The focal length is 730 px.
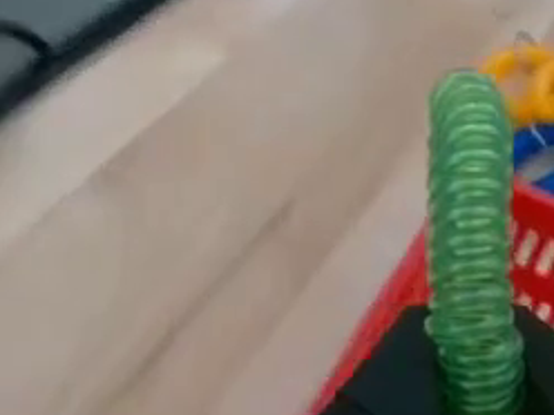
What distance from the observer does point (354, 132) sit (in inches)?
11.57

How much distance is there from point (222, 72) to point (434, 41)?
102mm

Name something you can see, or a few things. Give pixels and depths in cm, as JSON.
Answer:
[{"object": "green keychain", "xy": [470, 230], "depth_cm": 7.9}]

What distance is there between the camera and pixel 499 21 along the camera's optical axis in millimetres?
350

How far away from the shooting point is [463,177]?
0.264 feet

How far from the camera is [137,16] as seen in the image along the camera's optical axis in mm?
336

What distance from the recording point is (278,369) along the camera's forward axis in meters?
0.225

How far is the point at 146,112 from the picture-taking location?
0.973ft

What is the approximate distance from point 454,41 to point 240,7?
4.01 inches

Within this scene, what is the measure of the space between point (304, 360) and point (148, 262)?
0.206 ft

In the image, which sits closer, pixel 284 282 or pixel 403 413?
pixel 403 413

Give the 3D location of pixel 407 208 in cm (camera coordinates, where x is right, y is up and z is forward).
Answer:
(5.0, 0.0, 26.9)

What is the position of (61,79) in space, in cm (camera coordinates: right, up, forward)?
(-8.4, 5.1, 30.6)

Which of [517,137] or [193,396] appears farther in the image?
[517,137]

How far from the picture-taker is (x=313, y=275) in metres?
0.248

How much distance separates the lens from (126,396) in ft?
0.719

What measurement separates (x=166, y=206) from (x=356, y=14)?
0.145 metres

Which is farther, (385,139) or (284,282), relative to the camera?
(385,139)
